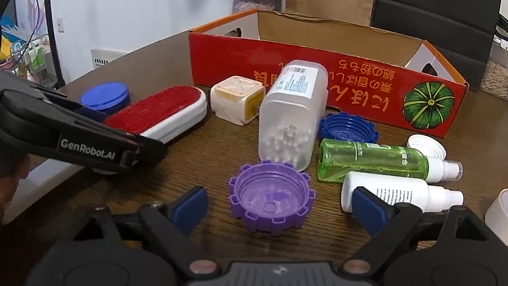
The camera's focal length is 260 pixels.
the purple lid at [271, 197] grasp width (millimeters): 52
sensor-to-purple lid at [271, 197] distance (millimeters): 177
